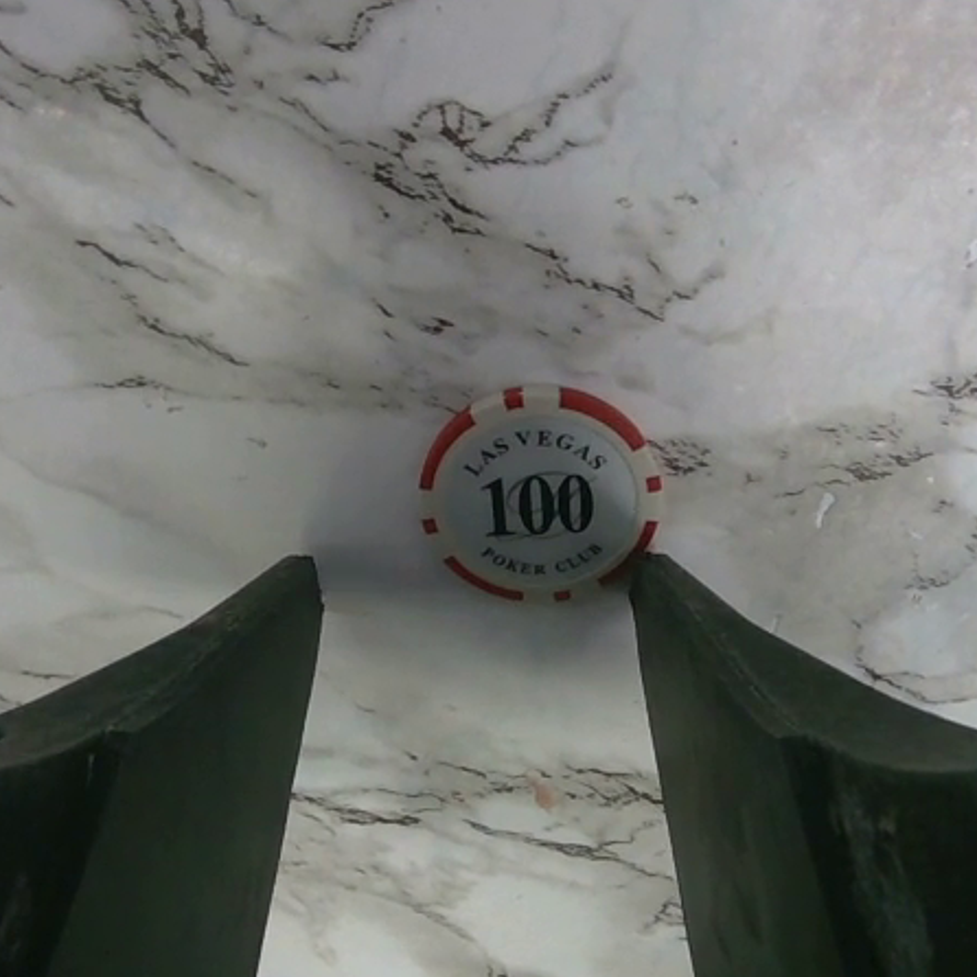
### What gripper opening do I need for the red-and-white chip @ (542, 480), in cm? Digits only.
4.0

